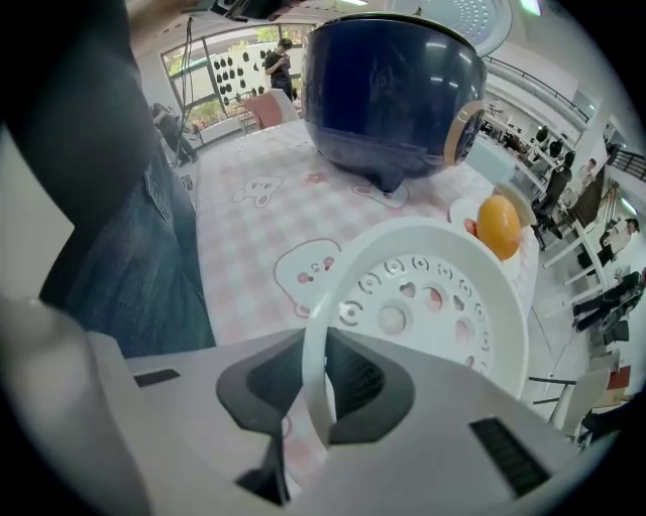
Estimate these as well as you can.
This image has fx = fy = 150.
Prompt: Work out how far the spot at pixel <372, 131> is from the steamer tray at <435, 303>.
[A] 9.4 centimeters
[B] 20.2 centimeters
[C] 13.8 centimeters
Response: [B]

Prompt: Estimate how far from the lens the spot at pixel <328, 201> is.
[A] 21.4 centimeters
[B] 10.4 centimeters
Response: [A]

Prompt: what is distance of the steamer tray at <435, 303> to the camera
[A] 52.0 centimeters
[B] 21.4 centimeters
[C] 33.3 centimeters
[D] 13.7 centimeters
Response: [D]

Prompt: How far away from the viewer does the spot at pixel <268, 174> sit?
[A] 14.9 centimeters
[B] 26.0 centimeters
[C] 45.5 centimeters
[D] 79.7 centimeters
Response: [B]

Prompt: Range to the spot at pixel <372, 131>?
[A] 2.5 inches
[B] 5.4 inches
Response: [B]

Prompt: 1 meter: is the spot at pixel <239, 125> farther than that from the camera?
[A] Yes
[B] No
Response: [A]

